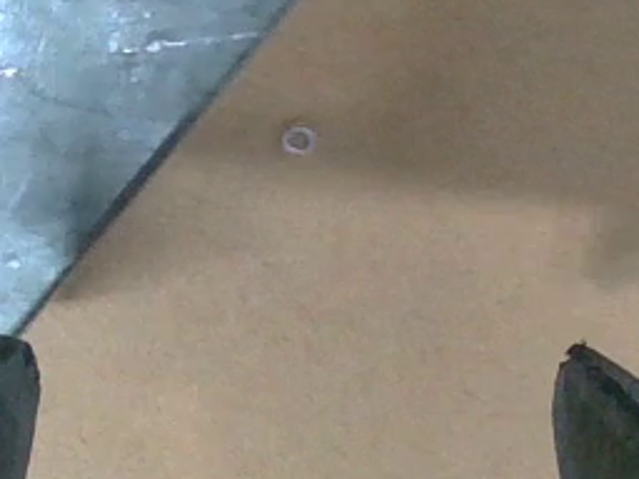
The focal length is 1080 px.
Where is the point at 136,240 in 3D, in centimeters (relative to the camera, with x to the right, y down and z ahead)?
(-2.7, 0.0, 16.2)

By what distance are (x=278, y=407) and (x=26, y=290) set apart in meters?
0.05

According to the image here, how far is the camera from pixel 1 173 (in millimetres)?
155

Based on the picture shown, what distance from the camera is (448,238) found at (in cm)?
16.0

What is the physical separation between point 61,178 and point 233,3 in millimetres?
37

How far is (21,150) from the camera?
0.15 metres

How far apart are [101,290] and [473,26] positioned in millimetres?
70

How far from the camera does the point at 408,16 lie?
13.9 cm

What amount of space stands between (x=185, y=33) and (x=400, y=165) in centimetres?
3.5

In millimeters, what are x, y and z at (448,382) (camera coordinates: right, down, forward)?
(21, 24, 178)

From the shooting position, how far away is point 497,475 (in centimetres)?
19.1

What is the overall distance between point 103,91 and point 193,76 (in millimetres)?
13

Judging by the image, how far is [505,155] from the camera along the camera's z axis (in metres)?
0.15

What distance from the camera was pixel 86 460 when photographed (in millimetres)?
191

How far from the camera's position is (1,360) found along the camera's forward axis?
0.437 ft

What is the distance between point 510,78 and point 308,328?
53 mm

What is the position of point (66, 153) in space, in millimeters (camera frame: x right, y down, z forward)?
(-36, -12, 153)

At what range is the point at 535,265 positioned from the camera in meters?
0.16
